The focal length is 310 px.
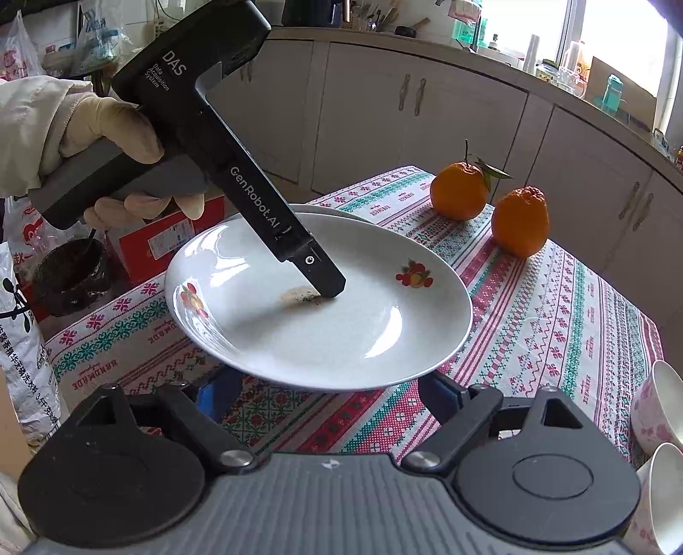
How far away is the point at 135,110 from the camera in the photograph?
13.1cm

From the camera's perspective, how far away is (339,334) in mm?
159

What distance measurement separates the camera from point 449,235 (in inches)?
14.81

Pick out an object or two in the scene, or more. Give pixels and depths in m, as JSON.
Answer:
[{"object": "red carton", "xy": [162, 243], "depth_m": 0.710}, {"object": "held plate", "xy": [363, 316], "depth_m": 0.170}]

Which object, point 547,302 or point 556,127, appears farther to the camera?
point 556,127

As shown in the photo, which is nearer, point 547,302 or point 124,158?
point 124,158

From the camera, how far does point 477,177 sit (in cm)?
36.0

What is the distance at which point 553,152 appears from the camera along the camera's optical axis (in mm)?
723

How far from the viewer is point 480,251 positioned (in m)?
0.360

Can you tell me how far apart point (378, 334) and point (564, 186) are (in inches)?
38.75

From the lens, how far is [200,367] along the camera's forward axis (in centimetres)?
20.0

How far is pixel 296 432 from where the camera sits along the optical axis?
0.179 metres

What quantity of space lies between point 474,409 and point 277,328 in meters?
0.106

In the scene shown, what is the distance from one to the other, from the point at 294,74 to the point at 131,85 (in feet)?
4.198

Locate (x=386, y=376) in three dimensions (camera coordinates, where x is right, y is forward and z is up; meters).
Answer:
(0.024, 0.132, -0.036)

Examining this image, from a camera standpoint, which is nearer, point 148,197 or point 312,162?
point 148,197

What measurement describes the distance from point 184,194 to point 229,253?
47mm

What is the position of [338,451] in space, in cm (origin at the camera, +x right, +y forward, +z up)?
(0.5, 17.4, -9.5)
